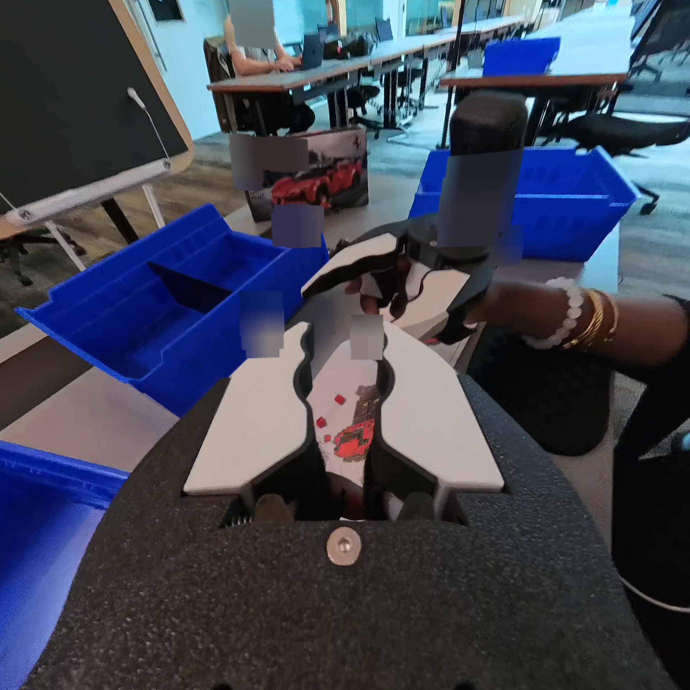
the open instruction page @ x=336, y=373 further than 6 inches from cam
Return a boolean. true
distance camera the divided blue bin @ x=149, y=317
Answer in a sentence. The range from the camera to the divided blue bin @ x=149, y=317 is 16.7 inches.
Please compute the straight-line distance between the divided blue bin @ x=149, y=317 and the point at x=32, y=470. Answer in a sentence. The 3D distance between the divided blue bin @ x=149, y=317 and the point at x=32, y=470 comes to 10.0 inches.
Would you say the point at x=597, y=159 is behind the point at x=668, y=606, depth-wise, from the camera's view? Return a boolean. true
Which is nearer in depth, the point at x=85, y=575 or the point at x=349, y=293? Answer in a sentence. In the comparison between the point at x=85, y=575 and the point at x=349, y=293, the closer to the camera is the point at x=85, y=575.
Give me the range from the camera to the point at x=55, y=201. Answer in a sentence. The point at x=55, y=201 appears at a camera distance of 13.9 inches.
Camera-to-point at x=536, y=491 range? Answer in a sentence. The point at x=536, y=491 appears at a camera distance of 2.4 inches.
